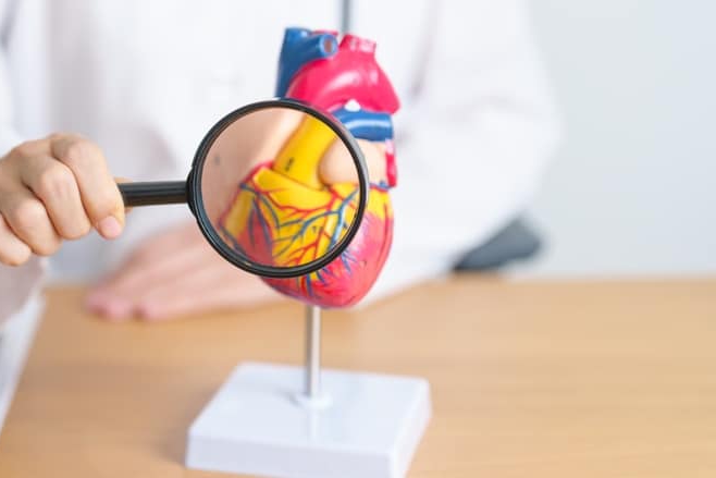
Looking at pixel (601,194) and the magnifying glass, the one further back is pixel (601,194).
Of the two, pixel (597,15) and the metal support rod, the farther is pixel (597,15).
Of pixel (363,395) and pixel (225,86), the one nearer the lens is pixel (363,395).
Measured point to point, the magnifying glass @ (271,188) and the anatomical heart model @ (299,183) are 17 mm apart.
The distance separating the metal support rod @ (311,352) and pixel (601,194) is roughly 826 mm.
